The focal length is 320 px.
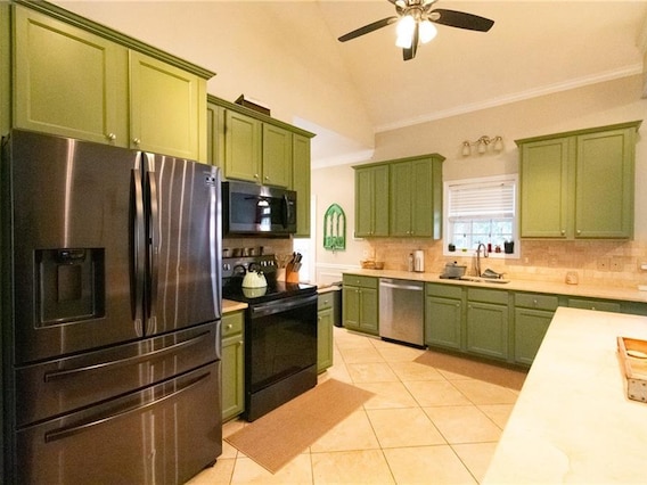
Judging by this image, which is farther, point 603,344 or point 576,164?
point 576,164

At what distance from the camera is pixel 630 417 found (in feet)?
3.10

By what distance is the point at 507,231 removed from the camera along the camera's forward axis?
4.24 metres

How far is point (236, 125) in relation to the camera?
2.78 m

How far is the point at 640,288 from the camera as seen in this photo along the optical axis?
128 inches

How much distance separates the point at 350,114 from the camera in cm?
481

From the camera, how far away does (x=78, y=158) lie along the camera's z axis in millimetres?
1455

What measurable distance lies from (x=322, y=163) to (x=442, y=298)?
3.50m

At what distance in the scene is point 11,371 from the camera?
132 centimetres

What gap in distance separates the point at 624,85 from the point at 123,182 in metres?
4.78

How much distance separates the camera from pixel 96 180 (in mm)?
1510

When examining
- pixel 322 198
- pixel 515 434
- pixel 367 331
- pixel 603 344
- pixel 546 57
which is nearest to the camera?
pixel 515 434

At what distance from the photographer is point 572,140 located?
345cm

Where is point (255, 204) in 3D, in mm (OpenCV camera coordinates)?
(-597, -337, 2831)

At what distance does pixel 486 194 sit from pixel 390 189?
1.29 metres

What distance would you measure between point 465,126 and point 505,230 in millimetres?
1519

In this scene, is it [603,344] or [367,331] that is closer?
[603,344]

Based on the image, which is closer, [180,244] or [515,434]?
[515,434]

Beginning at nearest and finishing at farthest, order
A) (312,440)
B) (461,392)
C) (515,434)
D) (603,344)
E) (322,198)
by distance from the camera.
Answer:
(515,434) < (603,344) < (312,440) < (461,392) < (322,198)

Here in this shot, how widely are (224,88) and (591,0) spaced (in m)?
3.55

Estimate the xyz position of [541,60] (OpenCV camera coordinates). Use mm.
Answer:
(2462, -2053, 3658)

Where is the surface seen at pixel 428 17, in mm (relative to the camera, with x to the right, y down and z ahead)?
(734, -1569, 2253)

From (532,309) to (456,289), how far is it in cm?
78
